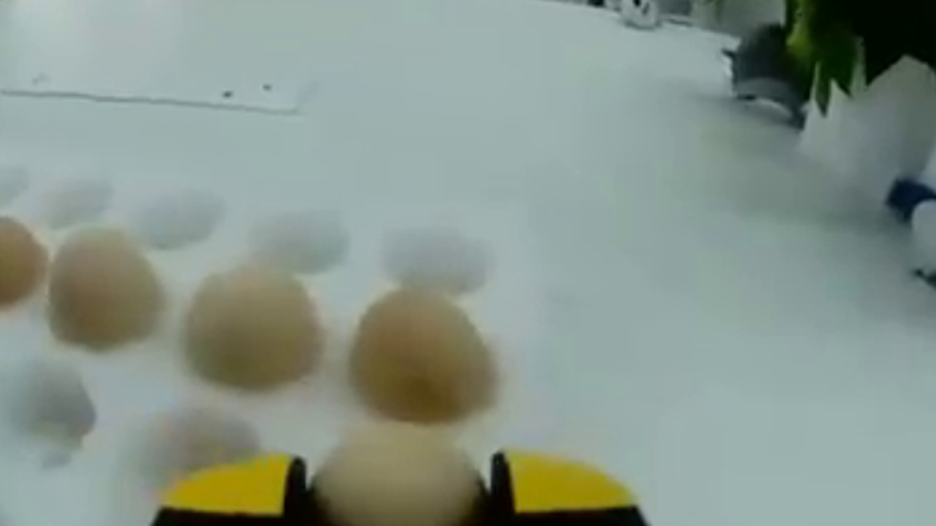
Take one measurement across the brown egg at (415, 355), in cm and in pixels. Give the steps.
Real size ≈ 3.9 cm
Edges: (349, 355), (492, 355)
Apparent size = 492 - 349 = 143 px
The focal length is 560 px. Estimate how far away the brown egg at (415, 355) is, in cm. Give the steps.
Depth = focal length · real size / apparent size = 560 · 3.9 / 143 = 15.3 cm
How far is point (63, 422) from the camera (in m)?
0.127
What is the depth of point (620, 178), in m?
0.347
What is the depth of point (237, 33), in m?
0.583
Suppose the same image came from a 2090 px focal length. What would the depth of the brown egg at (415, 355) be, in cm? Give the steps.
Depth = focal length · real size / apparent size = 2090 · 3.9 / 143 = 57.0 cm
